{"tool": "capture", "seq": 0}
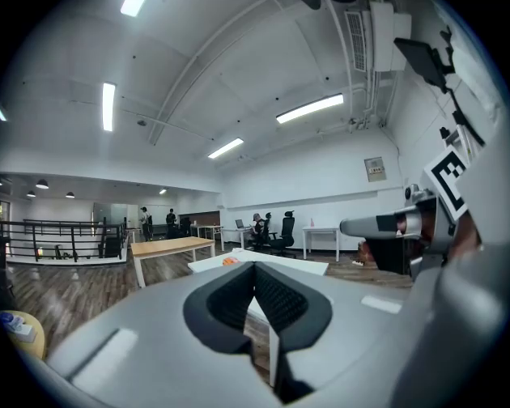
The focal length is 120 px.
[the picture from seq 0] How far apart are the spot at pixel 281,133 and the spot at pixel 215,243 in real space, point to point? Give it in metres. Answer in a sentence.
It's about 4.09 metres.
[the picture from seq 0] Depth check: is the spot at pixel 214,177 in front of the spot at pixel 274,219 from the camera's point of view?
no
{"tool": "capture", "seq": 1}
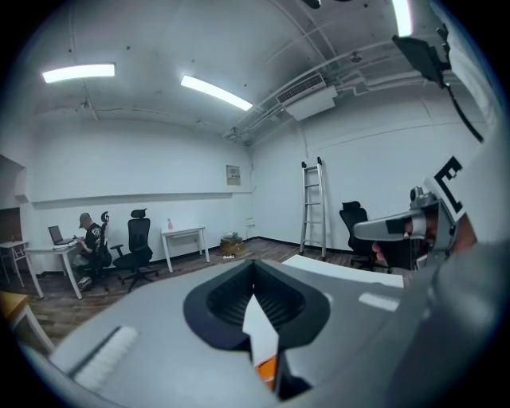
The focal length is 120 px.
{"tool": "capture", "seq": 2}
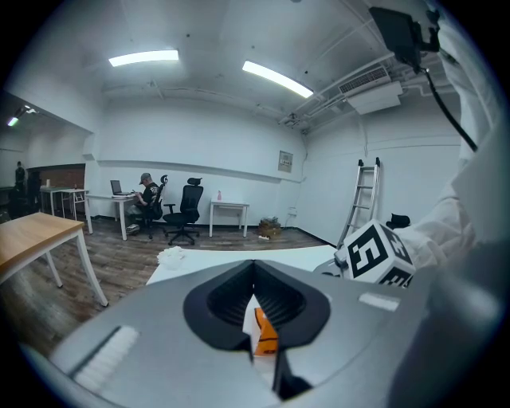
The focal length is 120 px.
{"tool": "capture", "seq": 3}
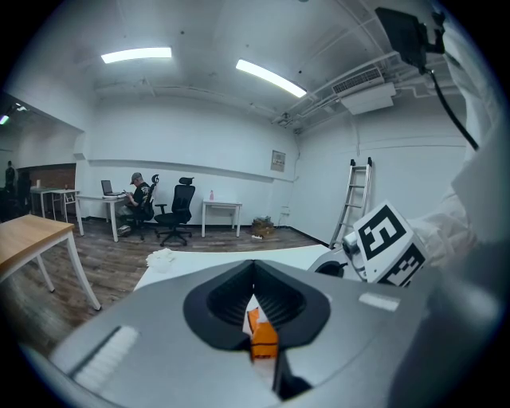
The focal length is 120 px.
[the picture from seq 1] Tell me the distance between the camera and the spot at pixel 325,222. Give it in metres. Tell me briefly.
About 1.99 metres.
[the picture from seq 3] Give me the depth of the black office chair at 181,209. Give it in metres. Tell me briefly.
Somewhere near 1.62 metres.
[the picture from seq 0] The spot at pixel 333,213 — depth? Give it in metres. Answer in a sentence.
It's about 2.43 metres away.
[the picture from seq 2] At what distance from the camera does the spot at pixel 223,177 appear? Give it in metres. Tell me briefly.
2.47 metres or so.
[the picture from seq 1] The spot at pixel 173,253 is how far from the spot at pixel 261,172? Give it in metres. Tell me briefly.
Estimated: 2.68 metres.
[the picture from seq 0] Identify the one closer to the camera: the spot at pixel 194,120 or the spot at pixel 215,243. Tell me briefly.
The spot at pixel 194,120, it seems.
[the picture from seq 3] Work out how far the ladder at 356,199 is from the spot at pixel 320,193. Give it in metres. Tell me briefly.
Close to 0.78 metres.
